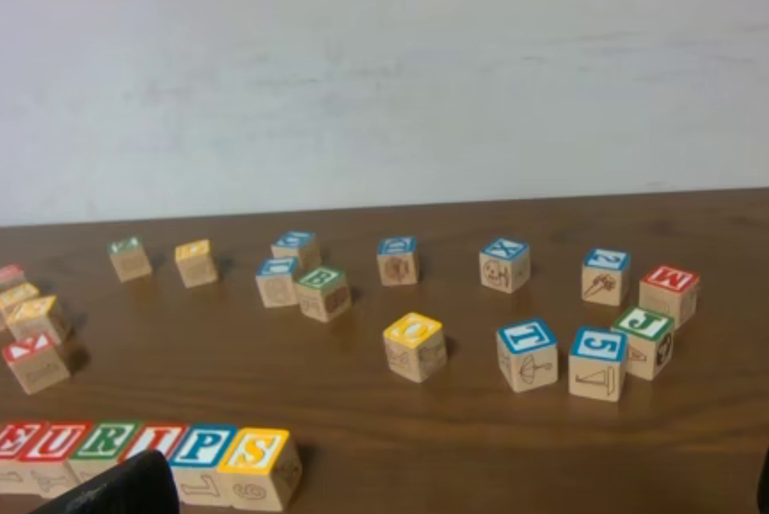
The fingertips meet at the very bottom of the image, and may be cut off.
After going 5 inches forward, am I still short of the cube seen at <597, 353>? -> Yes
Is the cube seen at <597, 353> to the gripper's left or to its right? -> Right
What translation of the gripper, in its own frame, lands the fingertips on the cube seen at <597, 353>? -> Right 3.2 inches, then down 4.0 inches, then forward 8.7 inches
